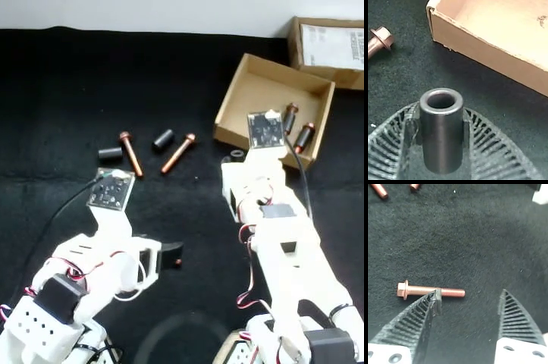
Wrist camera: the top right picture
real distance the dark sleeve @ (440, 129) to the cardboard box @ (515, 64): 7.9 cm
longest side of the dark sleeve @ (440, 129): 4.0 cm
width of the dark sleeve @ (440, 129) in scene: 1.9 cm
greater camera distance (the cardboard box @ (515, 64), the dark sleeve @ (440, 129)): the cardboard box
